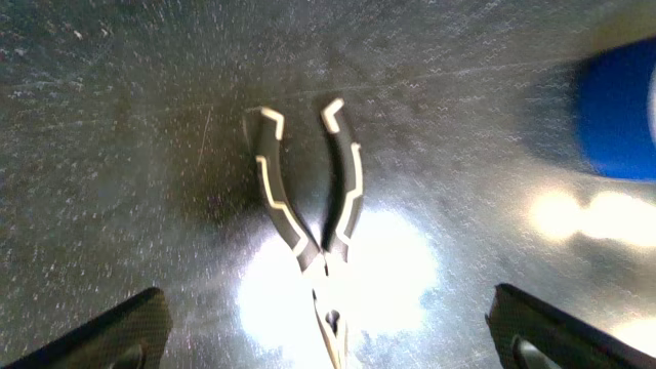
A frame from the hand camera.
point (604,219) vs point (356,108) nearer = Point (356,108)
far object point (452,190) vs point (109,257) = Point (452,190)
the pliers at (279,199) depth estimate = 19 cm
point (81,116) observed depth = 18 cm
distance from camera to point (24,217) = 17 cm
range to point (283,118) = 20 cm
